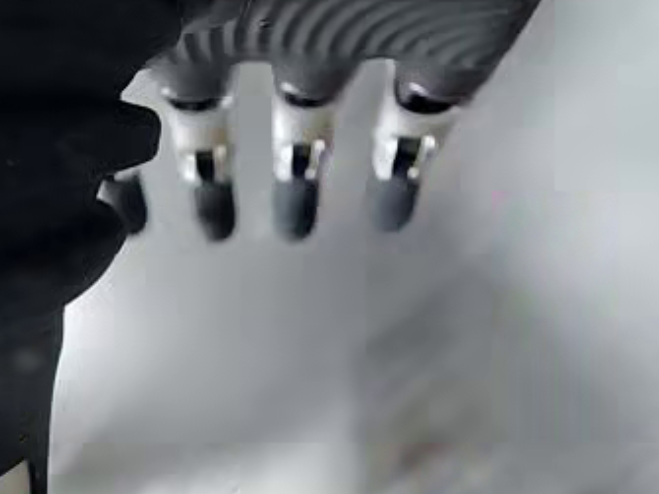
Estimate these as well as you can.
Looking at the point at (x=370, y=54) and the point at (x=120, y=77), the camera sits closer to the point at (x=120, y=77).
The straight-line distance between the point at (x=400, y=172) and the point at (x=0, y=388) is 128 millimeters.
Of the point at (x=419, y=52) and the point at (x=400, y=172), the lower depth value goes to the point at (x=419, y=52).
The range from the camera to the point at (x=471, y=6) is 89 millimeters.
